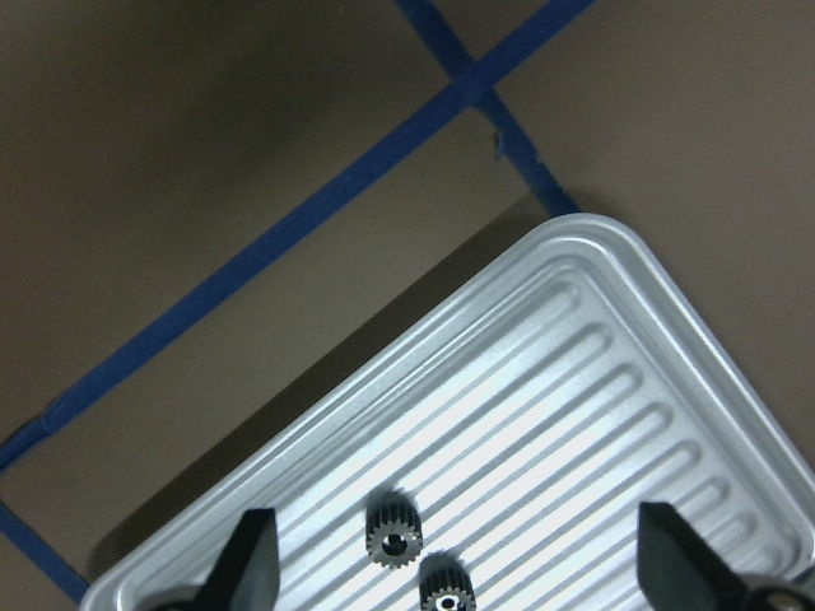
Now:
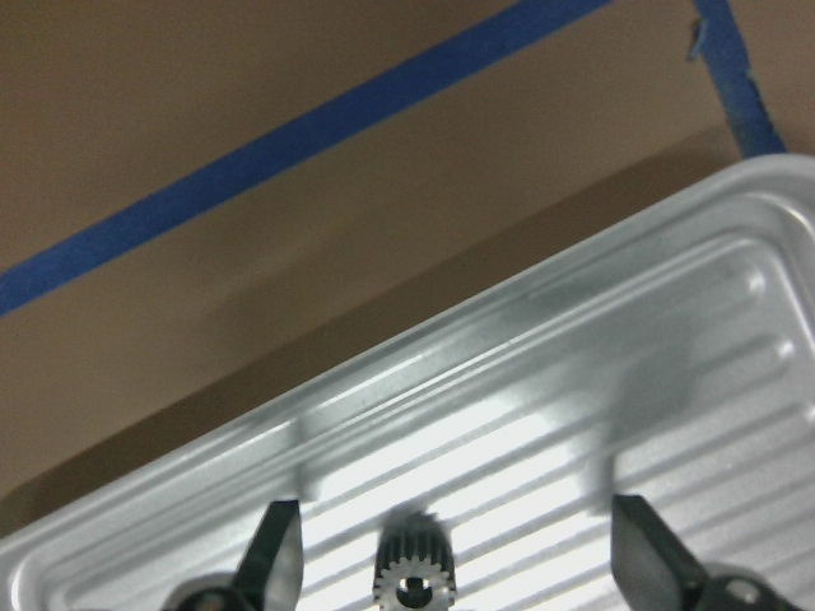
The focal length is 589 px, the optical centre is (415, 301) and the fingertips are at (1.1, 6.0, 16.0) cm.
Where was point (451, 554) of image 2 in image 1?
[416, 514]
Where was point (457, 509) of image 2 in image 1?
[415, 483]
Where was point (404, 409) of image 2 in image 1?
[361, 424]
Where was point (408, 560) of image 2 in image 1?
[385, 525]
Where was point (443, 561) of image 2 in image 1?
[409, 520]
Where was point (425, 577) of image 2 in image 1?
[400, 533]
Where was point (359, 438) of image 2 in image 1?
[337, 450]
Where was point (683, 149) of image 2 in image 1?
[509, 215]
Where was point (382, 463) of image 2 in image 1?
[356, 463]
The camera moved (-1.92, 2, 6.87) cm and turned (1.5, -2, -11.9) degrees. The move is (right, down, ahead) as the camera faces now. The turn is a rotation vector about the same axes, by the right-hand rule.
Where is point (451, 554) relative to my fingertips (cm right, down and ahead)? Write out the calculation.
Same point in image 1: (416, 514)
Lens distortion: small
Corrected for the turn = (416, 514) rotated by (-1.5, 2, 11.9) degrees = (391, 529)
Shift in x = 391 - 451 = -60 px
Pixels from centre = 391 - 415 = -24 px
Depth = (focal length * move right - pixels from centre * move ahead) / shift = (589 * (-1.92) - (-24) * 6.87) / (-60) = (-1130.88 - (-164.88)) / (-60) = -966 / (-60) = 16.1 cm
Right of the camera = (x - centre x) * depth / focal length = (451 - 415) * 16.1 / 589 = 1.0 cm
Down from the camera = (y - centre y) * depth / focal length = (554 - 301) * 16.1 / 589 = 6.9 cm
Offset = (right, down, depth) - fingertips = (1.0, 6.9, 16.1) - (1.1, 6.0, 16.0) = (-0.1, 0.9, 0.1) cm
Is that point where the fingertips would close? yes
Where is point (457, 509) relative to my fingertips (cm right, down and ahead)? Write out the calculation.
Same point in image 1: (415, 483)
Lens distortion: small
Corrected for the turn = (415, 483) rotated by (-1.5, 2, 11.9) degrees = (396, 498)
Shift in x = 396 - 457 = -61 px
Pixels from centre = 396 - 415 = -19 px
Depth = (focal length * move right - pixels from centre * move ahead) / shift = (589 * (-1.92) - (-19) * 6.87) / (-61) = (-1130.88 - (-130.53)) / (-61) = -1000.35 / (-61) = 16.4 cm
Right of the camera = (x - centre x) * depth / focal length = (457 - 415) * 16.4 / 589 = 1.2 cm
Down from the camera = (y - centre y) * depth / focal length = (509 - 301) * 16.4 / 589 = 5.8 cm
Offset = (right, down, depth) - fingertips = (1.2, 5.8, 16.4) - (1.1, 6.0, 16.0) = (0.1, -0.2, 0.4) cm
Is that point where the fingertips would close? yes
